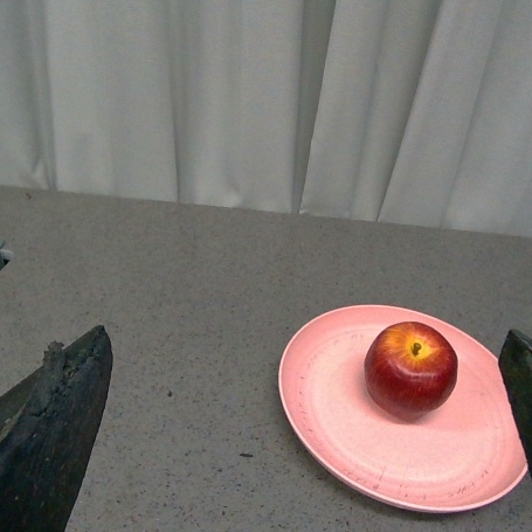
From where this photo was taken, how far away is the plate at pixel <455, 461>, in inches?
15.4 inches

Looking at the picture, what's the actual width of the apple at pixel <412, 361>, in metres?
0.073 metres

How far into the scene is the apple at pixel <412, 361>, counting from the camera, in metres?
0.391 metres

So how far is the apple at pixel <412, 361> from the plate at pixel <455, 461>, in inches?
3.6 inches

